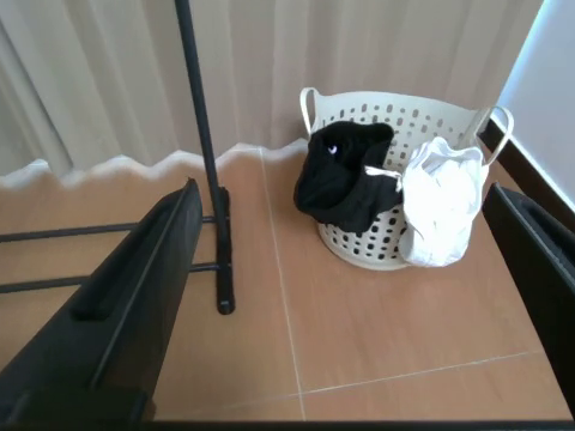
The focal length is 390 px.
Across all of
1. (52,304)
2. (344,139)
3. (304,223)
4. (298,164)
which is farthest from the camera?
(298,164)

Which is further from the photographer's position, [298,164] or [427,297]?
[298,164]

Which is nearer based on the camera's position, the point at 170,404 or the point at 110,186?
the point at 170,404

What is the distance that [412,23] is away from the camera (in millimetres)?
1053

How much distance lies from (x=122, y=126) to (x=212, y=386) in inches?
30.74

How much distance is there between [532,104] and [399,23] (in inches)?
19.42

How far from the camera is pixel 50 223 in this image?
1.097 metres

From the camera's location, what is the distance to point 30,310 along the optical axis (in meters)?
0.910

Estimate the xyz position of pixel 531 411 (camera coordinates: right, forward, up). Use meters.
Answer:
(0.495, 0.748, -0.398)

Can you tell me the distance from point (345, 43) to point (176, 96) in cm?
50.2

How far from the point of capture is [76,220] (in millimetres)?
1105

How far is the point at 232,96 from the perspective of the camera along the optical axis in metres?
1.175

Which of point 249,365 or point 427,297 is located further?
point 427,297

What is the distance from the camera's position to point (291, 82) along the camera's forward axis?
115.1cm

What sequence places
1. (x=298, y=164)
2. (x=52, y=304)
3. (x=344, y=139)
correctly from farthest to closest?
1. (x=298, y=164)
2. (x=52, y=304)
3. (x=344, y=139)

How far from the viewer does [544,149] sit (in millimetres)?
1109

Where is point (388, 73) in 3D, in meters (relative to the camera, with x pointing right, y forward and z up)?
(0.308, 1.157, 0.430)

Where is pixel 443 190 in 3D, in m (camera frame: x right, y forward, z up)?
(0.291, 0.703, 0.046)

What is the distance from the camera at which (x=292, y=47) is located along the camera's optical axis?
107.6 cm

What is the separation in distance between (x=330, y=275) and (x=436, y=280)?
0.273m

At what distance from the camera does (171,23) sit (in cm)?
98.0

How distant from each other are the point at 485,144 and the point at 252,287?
100.1cm

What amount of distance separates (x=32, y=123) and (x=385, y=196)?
94.4cm
